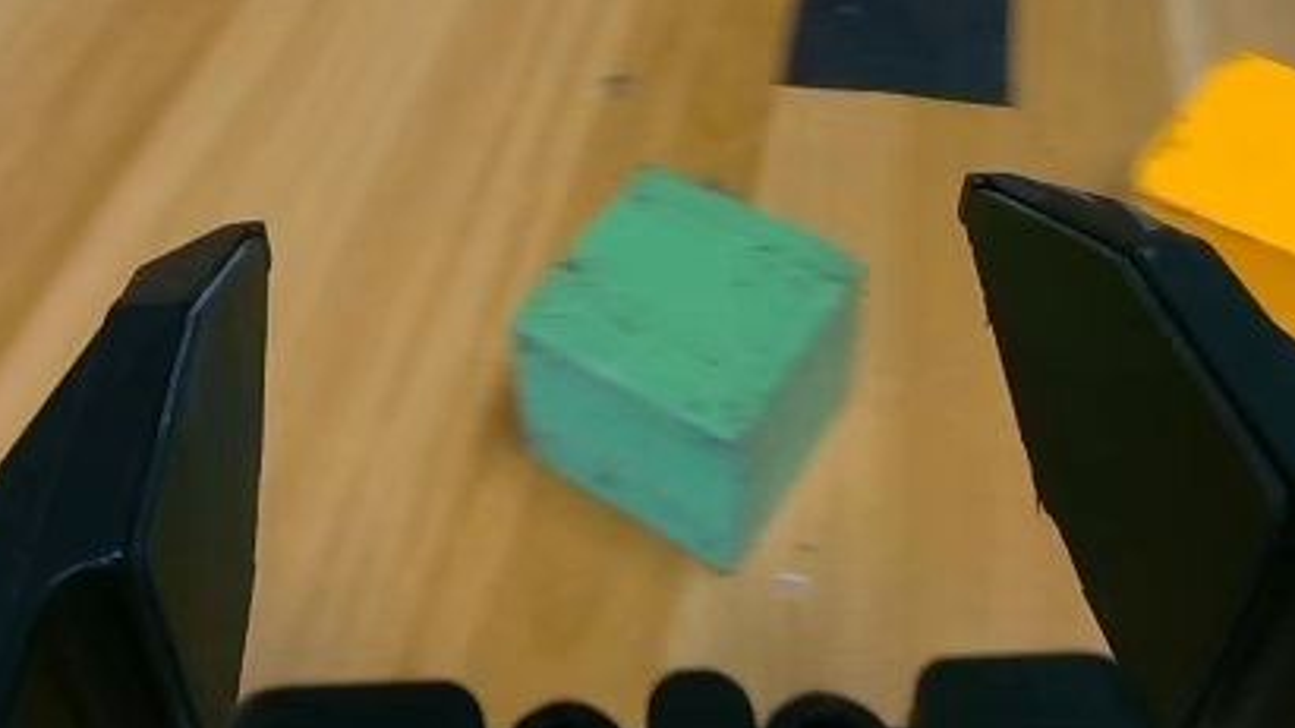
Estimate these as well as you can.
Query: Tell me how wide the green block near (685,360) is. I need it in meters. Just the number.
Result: 0.054
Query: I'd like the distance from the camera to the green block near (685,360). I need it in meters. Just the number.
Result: 0.180
